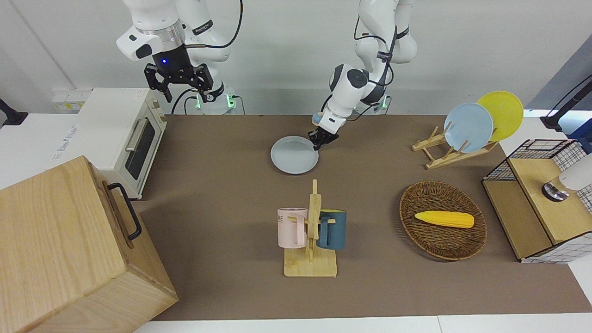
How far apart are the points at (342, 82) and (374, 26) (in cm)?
20.6
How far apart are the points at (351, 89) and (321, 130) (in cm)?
20.1
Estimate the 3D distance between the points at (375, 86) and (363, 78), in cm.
9.6
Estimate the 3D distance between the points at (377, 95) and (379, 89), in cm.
2.2
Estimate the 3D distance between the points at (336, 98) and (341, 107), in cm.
3.3
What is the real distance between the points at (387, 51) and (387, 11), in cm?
11.4
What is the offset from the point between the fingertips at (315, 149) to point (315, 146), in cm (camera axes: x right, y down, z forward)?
0.0, -0.9, -2.9
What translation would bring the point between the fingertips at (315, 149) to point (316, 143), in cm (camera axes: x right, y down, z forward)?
0.2, -1.9, -4.5
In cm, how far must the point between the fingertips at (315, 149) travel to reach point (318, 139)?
6.9
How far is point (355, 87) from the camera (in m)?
0.846
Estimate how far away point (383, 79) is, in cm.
94.0
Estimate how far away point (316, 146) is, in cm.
110.6
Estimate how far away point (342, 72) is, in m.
0.912
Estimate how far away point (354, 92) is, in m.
0.855
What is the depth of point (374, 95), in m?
0.946
